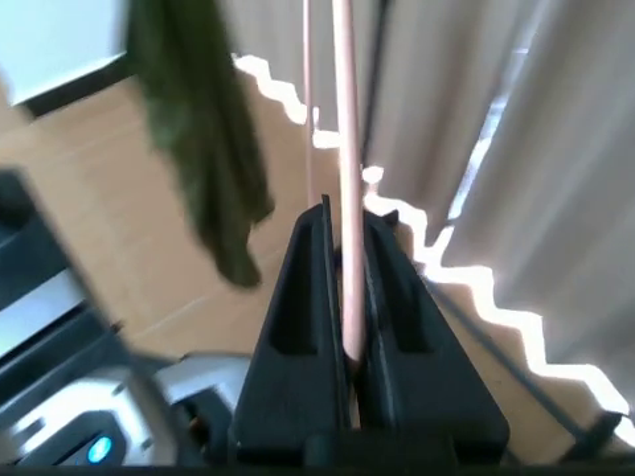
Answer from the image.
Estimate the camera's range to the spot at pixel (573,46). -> Estimated at 651 millimeters.
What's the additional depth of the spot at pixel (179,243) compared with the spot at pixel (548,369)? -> Close to 317 millimeters.
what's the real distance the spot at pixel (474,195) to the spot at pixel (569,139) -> I'd say 268 millimeters.
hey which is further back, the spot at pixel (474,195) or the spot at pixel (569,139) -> The spot at pixel (474,195) sits farther back.
